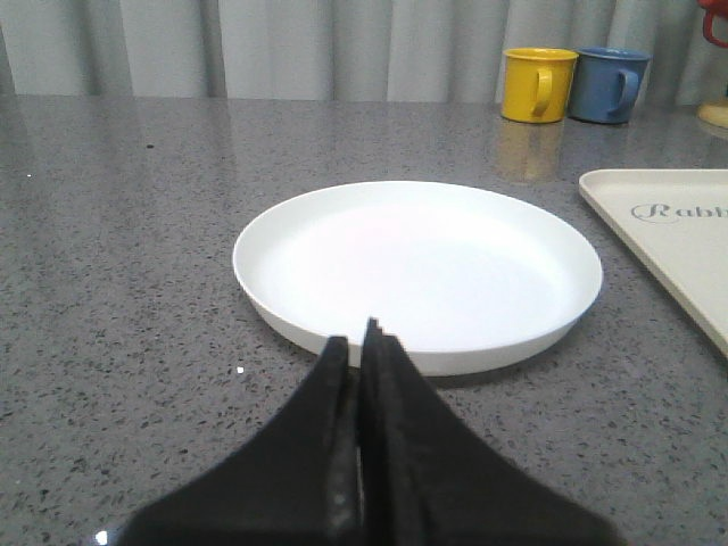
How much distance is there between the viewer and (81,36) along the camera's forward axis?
671mm

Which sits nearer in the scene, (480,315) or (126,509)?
(126,509)

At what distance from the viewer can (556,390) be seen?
220mm

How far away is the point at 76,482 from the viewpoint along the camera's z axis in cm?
17.9

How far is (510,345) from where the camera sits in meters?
0.213

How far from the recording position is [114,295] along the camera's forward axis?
27.9 centimetres

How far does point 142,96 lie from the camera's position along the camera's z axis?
27.15 inches

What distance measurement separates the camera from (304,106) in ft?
2.174

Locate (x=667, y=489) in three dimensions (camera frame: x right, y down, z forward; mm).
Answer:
(97, 77, 180)

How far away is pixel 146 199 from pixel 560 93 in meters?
0.426

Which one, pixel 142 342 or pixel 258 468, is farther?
pixel 142 342

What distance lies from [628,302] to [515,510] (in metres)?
0.250

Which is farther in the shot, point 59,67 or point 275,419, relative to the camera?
point 59,67

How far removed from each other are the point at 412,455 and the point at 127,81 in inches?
28.49

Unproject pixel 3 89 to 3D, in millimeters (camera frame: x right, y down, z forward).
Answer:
(-448, -197, 697)

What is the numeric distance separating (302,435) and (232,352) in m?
0.169

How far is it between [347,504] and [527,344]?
0.165 metres

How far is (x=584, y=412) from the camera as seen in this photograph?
0.690 ft

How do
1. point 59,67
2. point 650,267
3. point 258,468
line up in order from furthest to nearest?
point 59,67 → point 650,267 → point 258,468

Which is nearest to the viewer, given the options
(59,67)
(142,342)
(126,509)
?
(126,509)

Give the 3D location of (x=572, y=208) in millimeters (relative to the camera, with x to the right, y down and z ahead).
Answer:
(146, -27, 392)

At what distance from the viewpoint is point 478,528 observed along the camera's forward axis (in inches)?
2.20

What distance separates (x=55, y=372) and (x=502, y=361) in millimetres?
179
